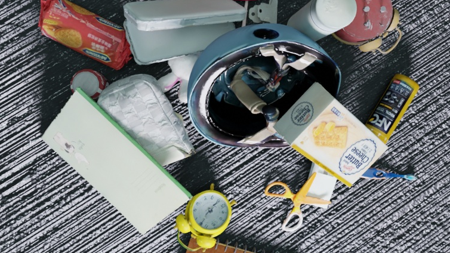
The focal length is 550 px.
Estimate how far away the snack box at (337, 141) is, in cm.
93.0
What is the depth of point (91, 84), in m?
0.92
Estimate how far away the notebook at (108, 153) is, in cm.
92.3
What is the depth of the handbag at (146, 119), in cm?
93.6
